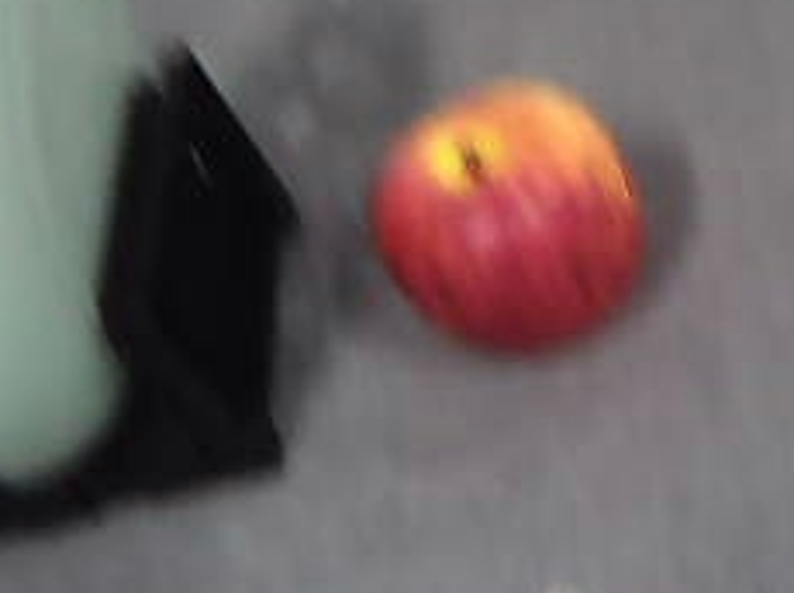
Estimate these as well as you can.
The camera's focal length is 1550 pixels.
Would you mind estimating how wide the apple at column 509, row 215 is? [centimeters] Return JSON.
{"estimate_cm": 7.1}
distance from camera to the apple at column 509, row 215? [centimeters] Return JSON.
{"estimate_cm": 41.2}
